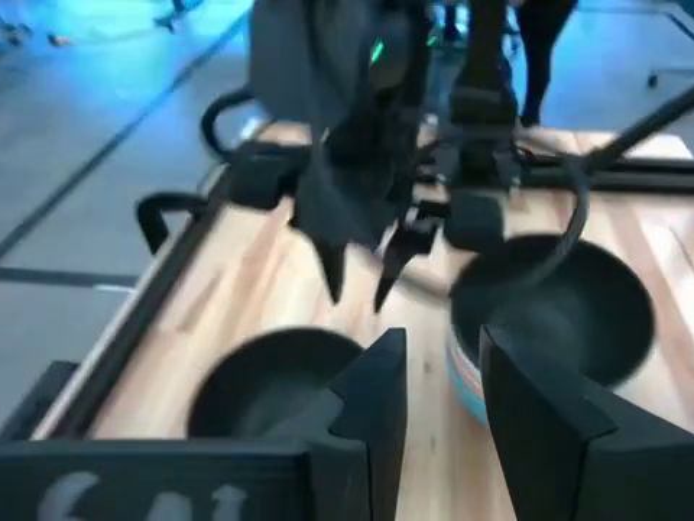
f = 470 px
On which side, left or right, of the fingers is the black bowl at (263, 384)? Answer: Left
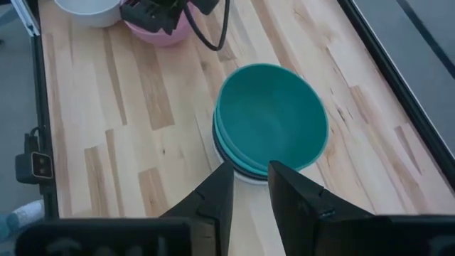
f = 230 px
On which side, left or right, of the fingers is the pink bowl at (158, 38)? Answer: Left
